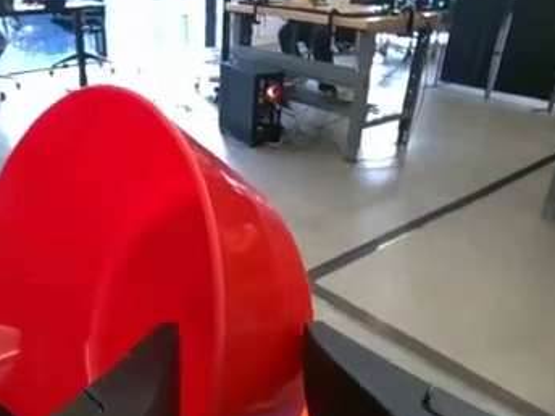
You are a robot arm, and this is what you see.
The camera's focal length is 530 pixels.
1. how far from the red bowl near x=131, y=239 are the gripper tips right now
I need it in cm. No need to be exact.
9cm
